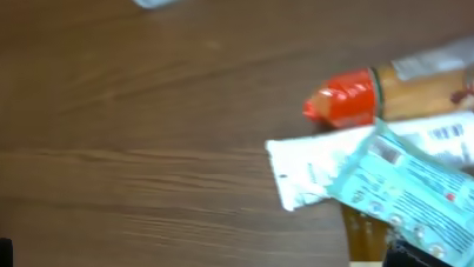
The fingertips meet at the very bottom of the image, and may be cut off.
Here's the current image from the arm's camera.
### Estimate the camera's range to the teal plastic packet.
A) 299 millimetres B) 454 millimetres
A

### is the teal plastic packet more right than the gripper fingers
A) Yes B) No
A

